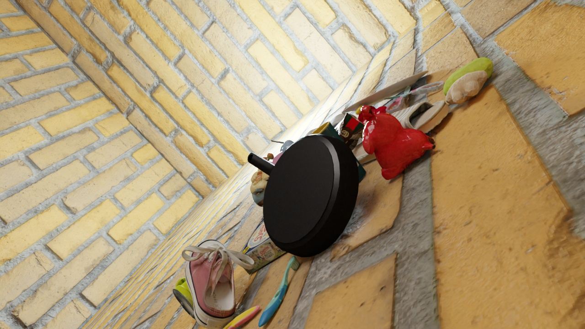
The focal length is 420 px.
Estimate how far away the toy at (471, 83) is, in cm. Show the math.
Opposite edges: (444, 94), (493, 63)
Real span parallel to the image plane ≈ 9.9 cm
Apparent span = √((493 − 444)² + (94 − 63)²) = 58 px
Depth = focal length × real span ÷ apparent span = 420 × 9.9 ÷ 58 = 71.7 cm
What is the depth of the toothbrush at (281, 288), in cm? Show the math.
Opposite edges: (296, 258), (260, 327)
Real span parallel to the image plane ≈ 11.4 cm
Apparent span = √((296 − 260)² + (327 − 258)²) = 78 px
Depth = focal length × real span ÷ apparent span = 420 × 11.4 ÷ 78 = 61.4 cm
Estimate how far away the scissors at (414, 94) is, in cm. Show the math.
Opposite edges: (385, 110), (443, 81)
Real span parallel to the image plane ≈ 14.5 cm
Apparent span = √((443 − 385)² + (110 − 81)²) = 65 px
Depth = focal length × real span ÷ apparent span = 420 × 14.5 ÷ 65 = 93.7 cm
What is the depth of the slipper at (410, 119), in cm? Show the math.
Opposite edges: (353, 152), (448, 105)
Real span parallel to the image plane ≈ 20.5 cm
Apparent span = √((448 − 353)² + (152 − 105)²) = 106 px
Depth = focal length × real span ÷ apparent span = 420 × 20.5 ÷ 106 = 81.2 cm
